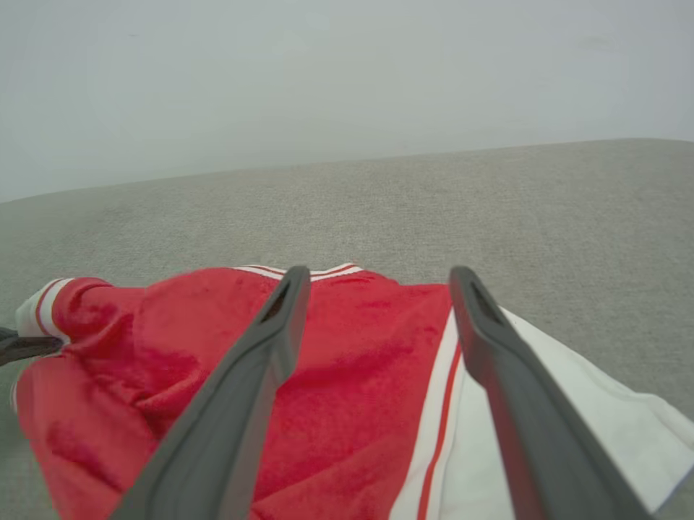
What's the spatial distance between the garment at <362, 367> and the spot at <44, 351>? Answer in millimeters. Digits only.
212
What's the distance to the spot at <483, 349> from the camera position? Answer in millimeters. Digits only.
80
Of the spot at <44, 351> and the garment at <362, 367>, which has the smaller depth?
garment at <362, 367>
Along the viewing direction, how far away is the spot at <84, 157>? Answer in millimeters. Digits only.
682
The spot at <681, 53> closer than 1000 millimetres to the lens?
Yes
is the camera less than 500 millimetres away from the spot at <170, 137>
No
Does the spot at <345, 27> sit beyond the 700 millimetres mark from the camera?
No
